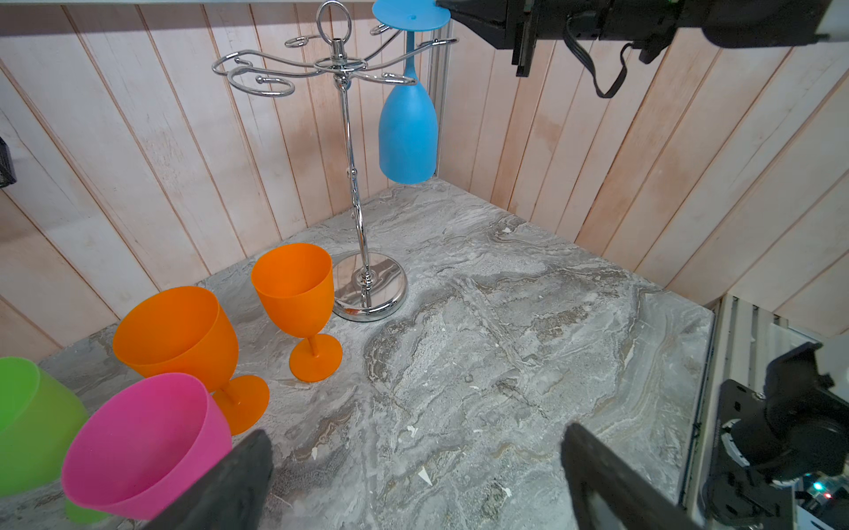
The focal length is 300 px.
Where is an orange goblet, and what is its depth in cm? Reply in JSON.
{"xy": [293, 273], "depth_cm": 36.5}
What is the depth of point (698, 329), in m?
0.512
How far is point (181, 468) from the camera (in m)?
0.197
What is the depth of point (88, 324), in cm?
46.0
